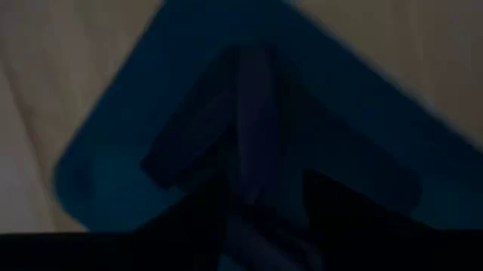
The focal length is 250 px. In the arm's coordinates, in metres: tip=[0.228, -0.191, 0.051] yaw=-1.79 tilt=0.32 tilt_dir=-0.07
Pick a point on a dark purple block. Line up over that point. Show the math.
Dark purple block: pixel (253, 123)
Where the gripper would land: (262, 163)
Error right in the image ≈ -0.006 m
Error up in the image ≈ 0.025 m
Image right, in the arm's axes = (cos(yaw), sin(yaw)) = (cos(-1.79), sin(-1.79)) = (-0.217, -0.976)
Image up, in the arm's axes = (-sin(yaw), cos(yaw)) = (0.976, -0.217)
Move = error right × image right + error up × image up = -0.006 × (-0.217, -0.976) + 0.025 × (0.976, -0.217) = (0.026, 0.000) m
New position = tip + move = (0.228, -0.191) + (0.026, 0.000) = (0.254, -0.191) m
Length of the move = √(0.026² + 0.000²) = 0.026 m
Lined up already (within 0.02 m)? 0.026 ≥ 0.02, so no
